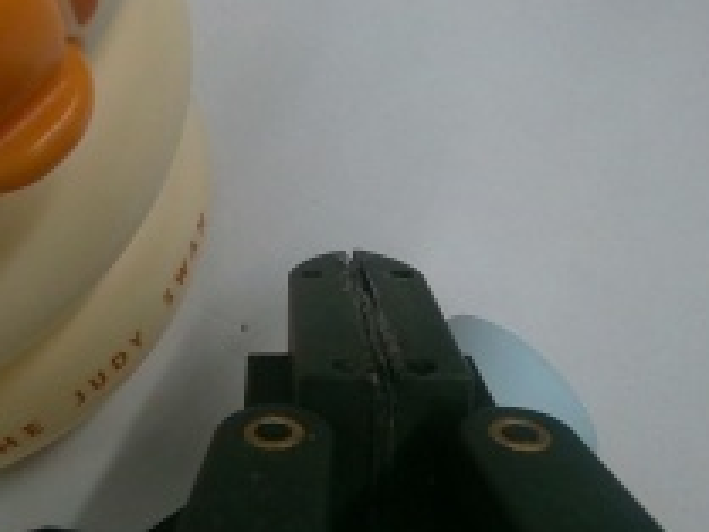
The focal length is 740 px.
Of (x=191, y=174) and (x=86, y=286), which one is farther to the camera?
(x=191, y=174)

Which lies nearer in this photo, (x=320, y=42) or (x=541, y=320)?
(x=541, y=320)

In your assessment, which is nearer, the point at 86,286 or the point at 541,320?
the point at 86,286

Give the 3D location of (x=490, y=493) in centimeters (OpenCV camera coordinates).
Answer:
(1.1, 2.0, 6.4)

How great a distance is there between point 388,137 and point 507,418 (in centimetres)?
9.7

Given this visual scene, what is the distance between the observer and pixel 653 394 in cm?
14.2

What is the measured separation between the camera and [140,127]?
8.9 centimetres

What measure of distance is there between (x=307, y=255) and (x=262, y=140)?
0.097 feet

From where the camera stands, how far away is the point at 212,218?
14.9 centimetres

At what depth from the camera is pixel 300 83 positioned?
0.547ft

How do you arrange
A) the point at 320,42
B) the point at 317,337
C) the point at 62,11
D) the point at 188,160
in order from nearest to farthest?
the point at 62,11
the point at 317,337
the point at 188,160
the point at 320,42

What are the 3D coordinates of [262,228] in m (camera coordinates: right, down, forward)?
(-0.019, -0.008, 0.149)

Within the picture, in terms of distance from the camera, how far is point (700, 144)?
0.170 metres

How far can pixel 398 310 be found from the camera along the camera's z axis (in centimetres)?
9.0

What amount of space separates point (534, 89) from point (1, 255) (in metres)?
0.130

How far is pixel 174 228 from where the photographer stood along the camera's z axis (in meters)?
0.116

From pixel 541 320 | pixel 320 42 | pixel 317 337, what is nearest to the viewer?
pixel 317 337

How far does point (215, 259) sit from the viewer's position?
145mm

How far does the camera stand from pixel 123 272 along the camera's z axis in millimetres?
106

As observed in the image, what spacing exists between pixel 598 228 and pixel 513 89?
0.038 metres

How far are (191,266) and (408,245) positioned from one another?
47 mm

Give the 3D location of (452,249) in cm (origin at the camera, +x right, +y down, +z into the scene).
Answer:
(1.9, -0.3, 15.2)
